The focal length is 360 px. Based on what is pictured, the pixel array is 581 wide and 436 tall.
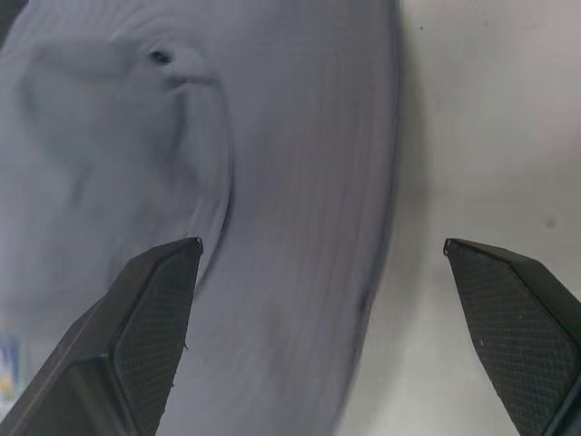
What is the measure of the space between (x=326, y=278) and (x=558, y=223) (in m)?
0.070

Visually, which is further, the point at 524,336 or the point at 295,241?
the point at 295,241

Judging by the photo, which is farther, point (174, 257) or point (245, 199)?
point (245, 199)

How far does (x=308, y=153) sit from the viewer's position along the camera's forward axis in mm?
129

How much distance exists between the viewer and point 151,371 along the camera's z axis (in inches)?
2.68

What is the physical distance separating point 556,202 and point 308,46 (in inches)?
3.73

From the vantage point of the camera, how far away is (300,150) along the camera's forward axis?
130 millimetres

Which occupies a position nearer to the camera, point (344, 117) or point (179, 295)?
point (179, 295)

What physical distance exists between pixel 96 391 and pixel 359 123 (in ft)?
0.342

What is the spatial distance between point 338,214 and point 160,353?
0.071m

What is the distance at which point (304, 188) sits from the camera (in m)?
0.128

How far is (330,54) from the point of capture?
0.125 meters

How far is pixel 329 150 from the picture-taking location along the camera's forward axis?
4.90 inches

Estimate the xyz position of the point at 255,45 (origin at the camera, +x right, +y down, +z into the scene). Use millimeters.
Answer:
(-14, -70, 143)

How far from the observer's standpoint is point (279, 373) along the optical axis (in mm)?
126

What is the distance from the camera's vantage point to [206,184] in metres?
0.152

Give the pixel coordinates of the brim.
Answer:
[272,181]

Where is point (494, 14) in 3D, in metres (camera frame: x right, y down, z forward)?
(0.062, -0.062, 0.108)
